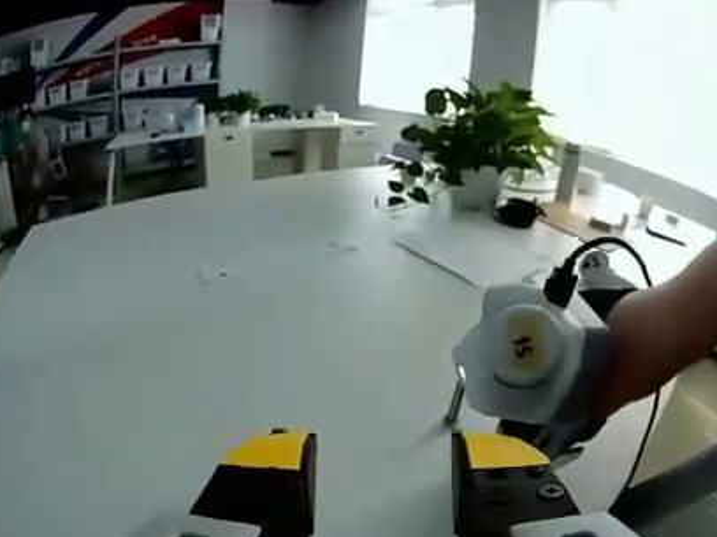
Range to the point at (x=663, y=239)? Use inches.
37.8in.
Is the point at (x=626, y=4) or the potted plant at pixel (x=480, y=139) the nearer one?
The potted plant at pixel (x=480, y=139).
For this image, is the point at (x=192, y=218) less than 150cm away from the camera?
Yes.
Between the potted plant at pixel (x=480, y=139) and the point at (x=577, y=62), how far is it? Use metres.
2.165m.
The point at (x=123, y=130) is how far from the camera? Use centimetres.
423.0cm.
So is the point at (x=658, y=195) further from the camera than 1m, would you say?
Yes.
